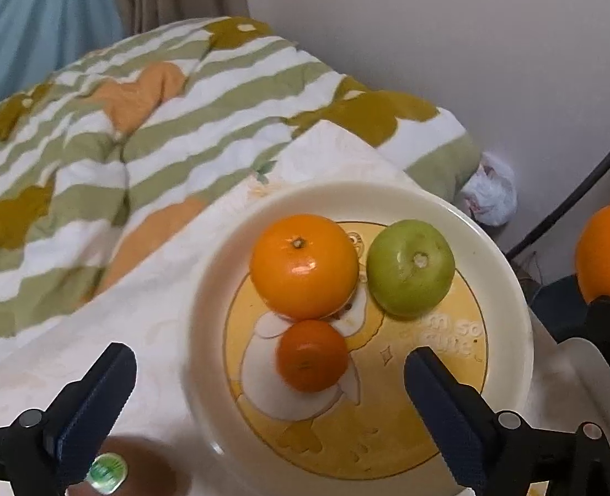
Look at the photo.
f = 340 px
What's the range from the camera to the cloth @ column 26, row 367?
0.169 metres.
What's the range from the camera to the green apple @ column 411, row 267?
0.166 metres.
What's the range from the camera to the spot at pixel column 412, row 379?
0.105 metres.
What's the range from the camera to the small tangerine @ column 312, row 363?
0.154 metres.
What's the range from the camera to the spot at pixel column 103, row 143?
0.499 metres.
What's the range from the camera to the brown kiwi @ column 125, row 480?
0.114 metres.
